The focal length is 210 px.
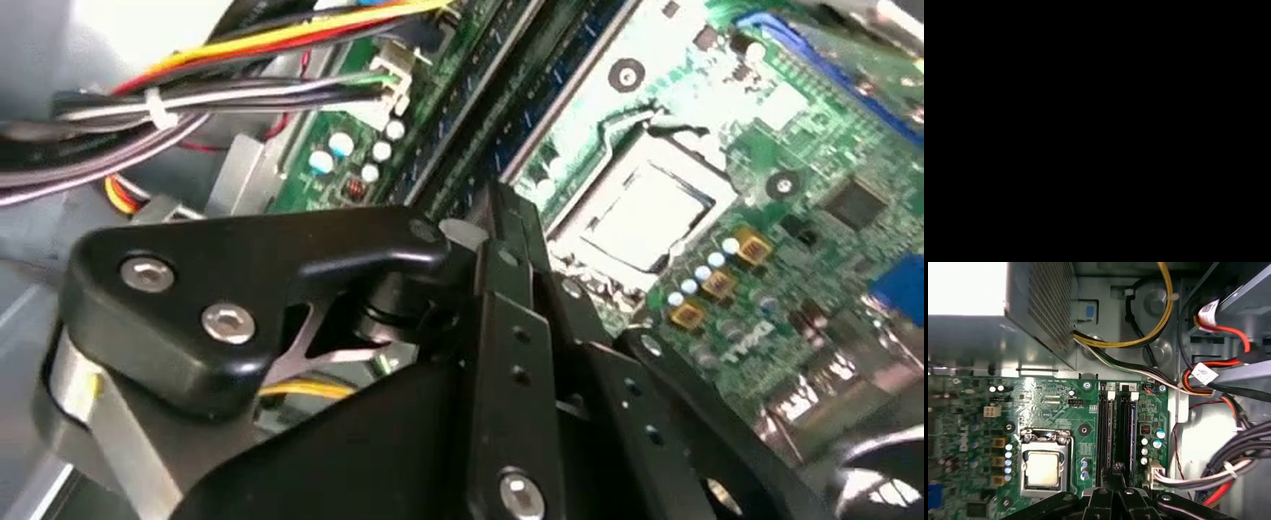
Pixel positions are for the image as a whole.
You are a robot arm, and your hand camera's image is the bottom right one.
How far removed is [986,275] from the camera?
0.068m

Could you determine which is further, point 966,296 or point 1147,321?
point 1147,321

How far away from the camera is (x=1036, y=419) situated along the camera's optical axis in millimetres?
210

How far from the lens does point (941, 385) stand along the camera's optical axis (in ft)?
0.695

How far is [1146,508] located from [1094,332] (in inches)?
6.91

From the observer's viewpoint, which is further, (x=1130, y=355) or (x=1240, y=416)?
(x=1130, y=355)

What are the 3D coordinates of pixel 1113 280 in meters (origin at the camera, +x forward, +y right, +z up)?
(0.220, 0.016, 0.118)

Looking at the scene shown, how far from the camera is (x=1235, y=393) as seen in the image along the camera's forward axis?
0.142 metres

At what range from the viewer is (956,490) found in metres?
0.211

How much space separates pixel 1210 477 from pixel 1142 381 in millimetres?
99

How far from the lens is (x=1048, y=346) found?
0.393 feet

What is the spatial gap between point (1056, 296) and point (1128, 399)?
0.105m

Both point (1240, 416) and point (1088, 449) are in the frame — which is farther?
point (1088, 449)

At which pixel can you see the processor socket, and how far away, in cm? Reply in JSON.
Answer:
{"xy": [1043, 466], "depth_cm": 20.3}

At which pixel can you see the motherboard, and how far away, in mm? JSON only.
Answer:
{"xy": [1051, 407], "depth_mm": 209}

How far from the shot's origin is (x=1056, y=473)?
20.3cm

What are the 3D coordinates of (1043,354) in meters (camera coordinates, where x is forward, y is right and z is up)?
(0.137, -0.035, 0.025)

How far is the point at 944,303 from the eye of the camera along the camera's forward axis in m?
0.069

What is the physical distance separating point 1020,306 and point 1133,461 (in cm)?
15.2
